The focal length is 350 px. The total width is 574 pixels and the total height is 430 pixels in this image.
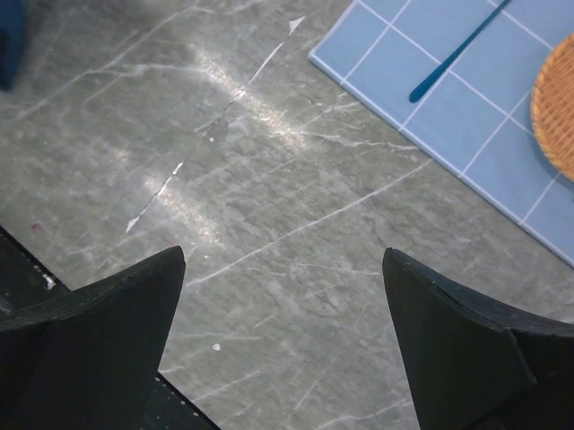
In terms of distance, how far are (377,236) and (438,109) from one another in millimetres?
155

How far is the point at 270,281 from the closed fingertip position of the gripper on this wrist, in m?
0.266

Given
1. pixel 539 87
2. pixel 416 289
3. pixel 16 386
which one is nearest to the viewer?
pixel 16 386

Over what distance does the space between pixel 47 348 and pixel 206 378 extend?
1.284 feet

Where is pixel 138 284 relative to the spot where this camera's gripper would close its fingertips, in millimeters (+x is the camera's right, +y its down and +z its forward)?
(-43, 4, -41)

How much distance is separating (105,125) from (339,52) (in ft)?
0.946

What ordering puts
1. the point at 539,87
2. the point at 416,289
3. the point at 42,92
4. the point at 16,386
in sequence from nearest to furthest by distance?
1. the point at 16,386
2. the point at 416,289
3. the point at 539,87
4. the point at 42,92

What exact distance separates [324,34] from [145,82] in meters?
0.215

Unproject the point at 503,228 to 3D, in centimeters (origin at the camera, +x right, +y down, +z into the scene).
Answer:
(23.1, 1.7, 38.5)

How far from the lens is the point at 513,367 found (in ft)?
0.200

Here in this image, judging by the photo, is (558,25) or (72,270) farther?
(72,270)

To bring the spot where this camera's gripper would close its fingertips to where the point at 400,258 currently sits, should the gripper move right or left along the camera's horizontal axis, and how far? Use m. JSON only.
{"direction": "right", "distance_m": 0.045}

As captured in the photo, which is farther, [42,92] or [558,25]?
[42,92]

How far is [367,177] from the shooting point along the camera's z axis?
39.5cm

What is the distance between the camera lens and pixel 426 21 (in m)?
0.385

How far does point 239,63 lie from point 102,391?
1.258 ft

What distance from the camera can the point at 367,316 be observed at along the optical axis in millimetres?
400

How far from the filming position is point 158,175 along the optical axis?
0.415 m

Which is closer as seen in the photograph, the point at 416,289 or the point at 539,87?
the point at 416,289

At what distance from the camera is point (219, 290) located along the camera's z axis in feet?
1.355

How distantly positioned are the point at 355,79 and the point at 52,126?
367 mm

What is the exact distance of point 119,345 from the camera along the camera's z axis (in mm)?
97

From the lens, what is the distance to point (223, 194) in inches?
16.12

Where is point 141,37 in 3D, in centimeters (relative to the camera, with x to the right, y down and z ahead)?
(-18.1, -20.8, 41.2)

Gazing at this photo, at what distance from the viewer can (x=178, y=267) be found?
0.143 m

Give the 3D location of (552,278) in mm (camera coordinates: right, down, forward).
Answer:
(283, 71, 382)

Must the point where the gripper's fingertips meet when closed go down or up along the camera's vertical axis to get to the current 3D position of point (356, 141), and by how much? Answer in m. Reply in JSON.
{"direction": "up", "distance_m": 0.098}
